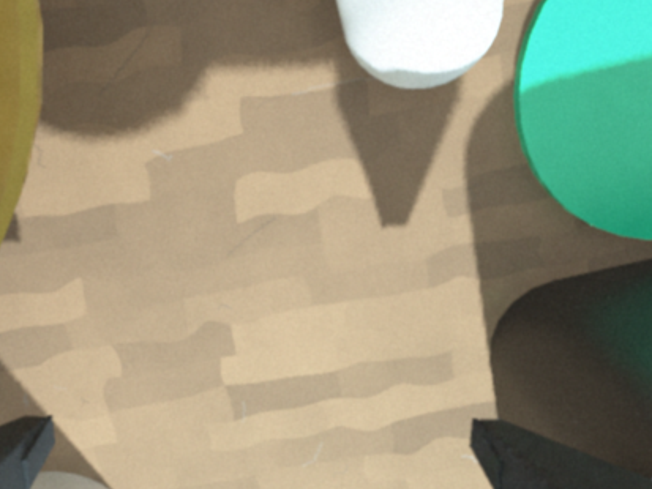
(1) camera to the spot at pixel column 16, row 98 distance pls
1: 41.6 centimetres
2: 22.8 centimetres
3: 75.9 centimetres
4: 12.5 centimetres
Solution: 4
(2) camera to the spot at pixel column 136, row 193 distance pls
1: 8.3 centimetres
2: 4.0 centimetres
3: 17.2 centimetres
Solution: 3
(3) Which is nearest the camera out of the spot at pixel column 314, row 57 and the spot at pixel column 199, row 368?
1: the spot at pixel column 314, row 57
2: the spot at pixel column 199, row 368
Solution: 1
(4) Find the distance between the spot at pixel column 591, row 360 and the camera.
1: 8.5 centimetres
2: 16.4 centimetres
Solution: 2
(5) What's the distance from my viewpoint to the spot at pixel column 542, row 71?
1: 17.5 centimetres
2: 8.2 centimetres
Solution: 1
(6) Estimate depth: the spot at pixel column 193, row 234.
1: 17.9 centimetres
2: 106.3 centimetres
3: 32.4 centimetres
4: 58.7 centimetres
Solution: 1
(7) Any idea how far the spot at pixel column 314, row 57 is from the spot at pixel column 199, row 368?
1: 10.7 centimetres
2: 16.8 centimetres
3: 6.8 centimetres
Solution: 1
